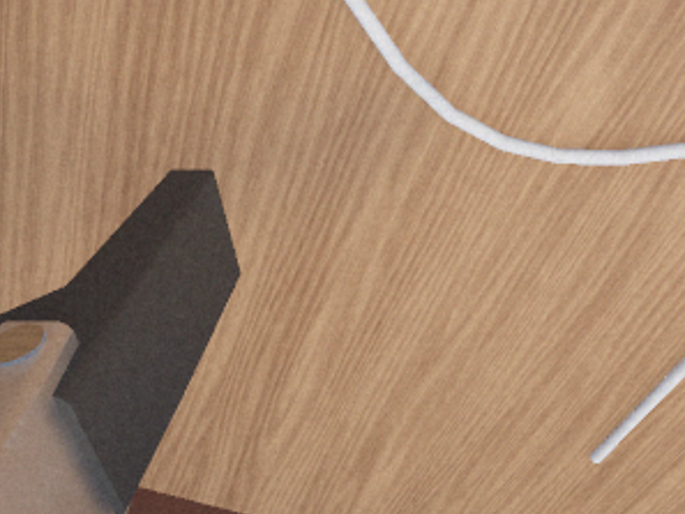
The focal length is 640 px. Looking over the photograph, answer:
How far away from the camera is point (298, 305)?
0.760ft

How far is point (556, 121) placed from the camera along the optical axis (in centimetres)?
16.4

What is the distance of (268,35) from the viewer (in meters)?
0.167

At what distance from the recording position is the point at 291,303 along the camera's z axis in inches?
9.12

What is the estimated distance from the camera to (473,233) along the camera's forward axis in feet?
0.643

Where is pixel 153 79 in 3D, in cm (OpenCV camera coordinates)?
(-5.0, -4.9, 18.3)

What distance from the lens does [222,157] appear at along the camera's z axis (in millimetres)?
196

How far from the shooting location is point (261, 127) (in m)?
0.186

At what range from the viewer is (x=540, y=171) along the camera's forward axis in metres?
0.176

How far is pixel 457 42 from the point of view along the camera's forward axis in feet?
0.510
